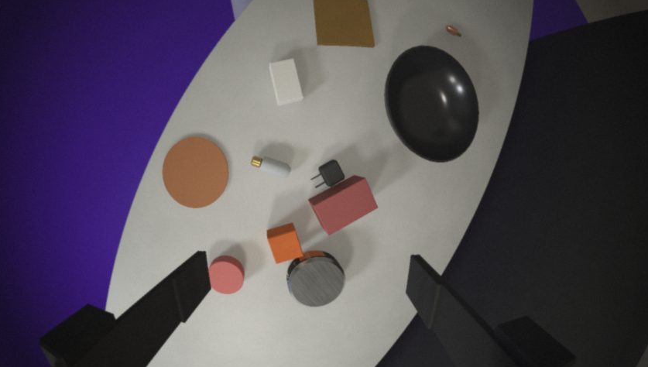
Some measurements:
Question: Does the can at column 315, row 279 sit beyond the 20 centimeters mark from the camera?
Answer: yes

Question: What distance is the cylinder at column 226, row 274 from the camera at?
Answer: From the viewpoint of this photo, the cylinder at column 226, row 274 is 32.2 centimeters away.

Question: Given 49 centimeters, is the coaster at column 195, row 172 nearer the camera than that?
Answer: yes

